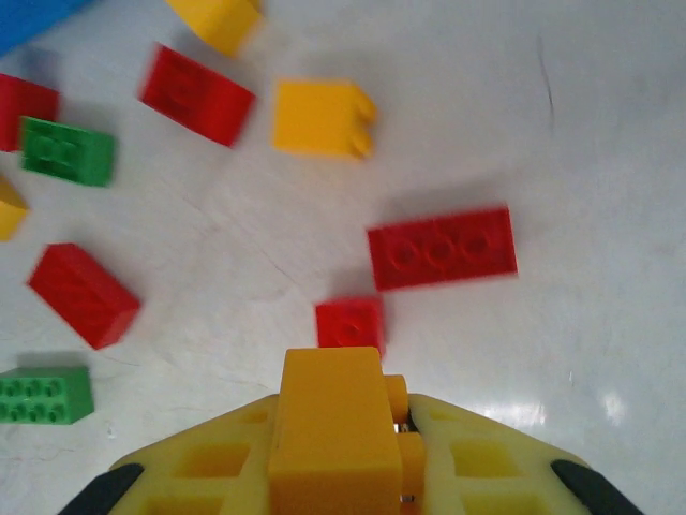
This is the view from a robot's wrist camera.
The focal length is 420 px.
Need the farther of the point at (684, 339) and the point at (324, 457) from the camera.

the point at (684, 339)

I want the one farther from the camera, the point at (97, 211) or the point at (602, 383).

the point at (97, 211)

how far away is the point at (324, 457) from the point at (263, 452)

1.0 cm

